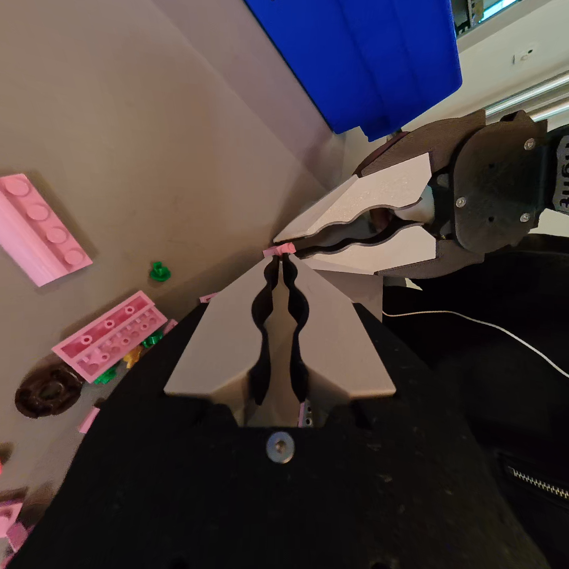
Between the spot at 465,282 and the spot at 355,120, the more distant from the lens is the spot at 465,282.
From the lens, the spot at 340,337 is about 3in away.
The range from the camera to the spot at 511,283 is 12in.
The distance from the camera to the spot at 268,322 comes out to 6in.
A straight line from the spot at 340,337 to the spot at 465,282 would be 15in long.
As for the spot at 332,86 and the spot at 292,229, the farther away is the spot at 332,86.
